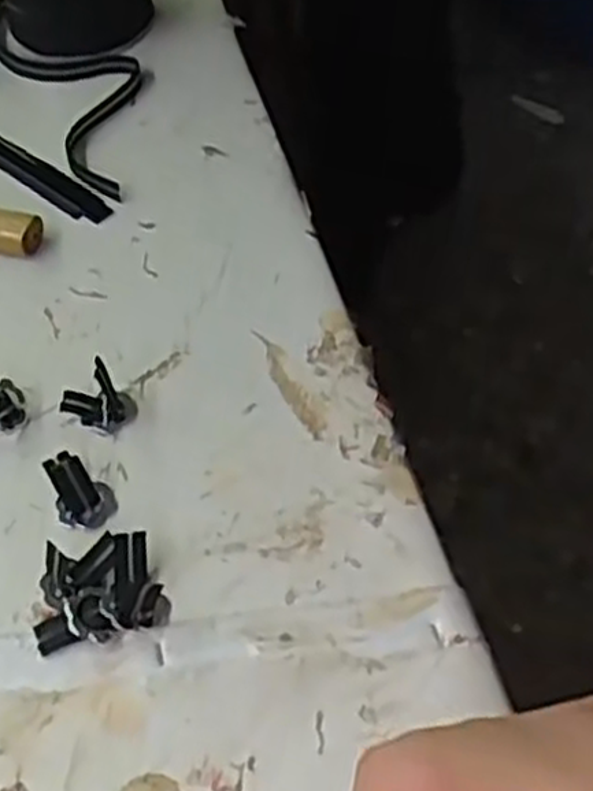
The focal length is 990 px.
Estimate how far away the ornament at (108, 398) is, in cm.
45.5
